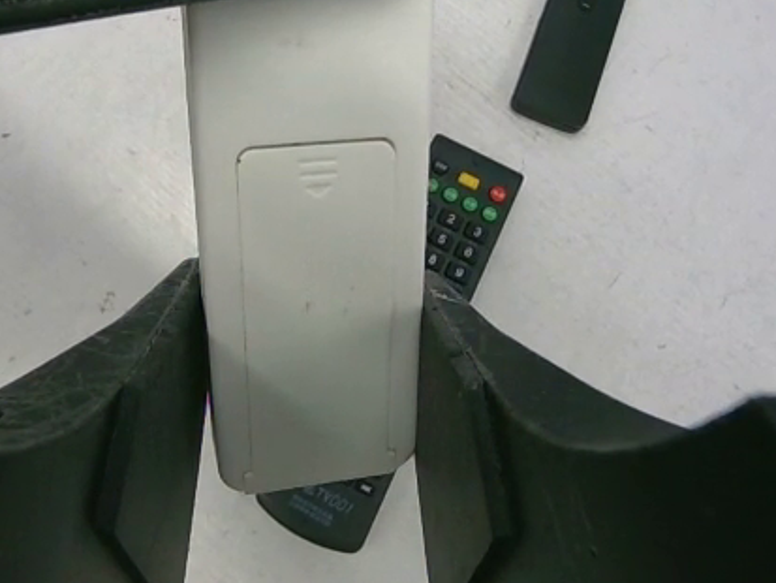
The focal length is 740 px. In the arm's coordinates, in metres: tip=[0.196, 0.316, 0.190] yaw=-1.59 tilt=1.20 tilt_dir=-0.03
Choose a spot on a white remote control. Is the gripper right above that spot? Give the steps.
White remote control: at (309, 81)
Going straight down, the gripper lands at: (308, 284)
Offset right in the picture ≈ -0.001 m
Offset up in the picture ≈ 0.017 m
Picture right, in the arm's axes = (cos(yaw), sin(yaw)) = (cos(-1.59), sin(-1.59)) = (-0.019, -1.000)
Picture up, in the arm's axes = (-sin(yaw), cos(yaw)) = (1.000, -0.019)
Move = offset right × picture right + offset up × picture up = -0.001 × (-0.019, -1.000) + 0.017 × (1.000, -0.019) = (0.017, 0.001) m
Target = tip + move = (0.196, 0.316) + (0.017, 0.001) = (0.213, 0.317) m
Length of the move = √(0.017² + 0.001²) = 0.017 m
Lined up (within 0.02 m)? 0.017 < 0.02, so yes
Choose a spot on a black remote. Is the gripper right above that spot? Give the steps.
Black remote: at (575, 32)
Going straight down, the gripper lands at: (308, 284)
Offset right in the picture ≈ 0.138 m
Offset up in the picture ≈ 0.169 m
Picture right, in the arm's axes = (cos(yaw), sin(yaw)) = (cos(-1.59), sin(-1.59)) = (-0.019, -1.000)
Picture up, in the arm's axes = (-sin(yaw), cos(yaw)) = (1.000, -0.019)
Move = offset right × picture right + offset up × picture up = 0.138 × (-0.019, -1.000) + 0.169 × (1.000, -0.019) = (0.166, -0.141) m
Target = tip + move = (0.196, 0.316) + (0.166, -0.141) = (0.362, 0.175) m
Length of the move = √(0.166² + (-0.141)²) = 0.218 m
Lined up (within 0.02 m)? 0.218 ≥ 0.02, so no
